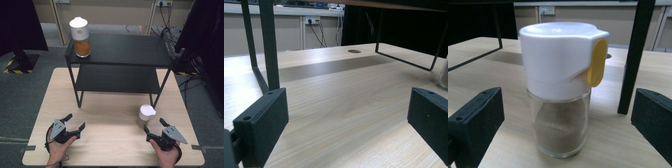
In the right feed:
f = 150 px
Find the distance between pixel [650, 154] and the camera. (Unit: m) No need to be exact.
0.17
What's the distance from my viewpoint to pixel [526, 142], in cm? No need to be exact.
18
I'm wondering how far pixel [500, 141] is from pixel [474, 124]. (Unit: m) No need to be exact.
0.13
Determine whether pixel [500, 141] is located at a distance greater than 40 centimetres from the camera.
No.
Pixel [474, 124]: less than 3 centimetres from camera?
No.
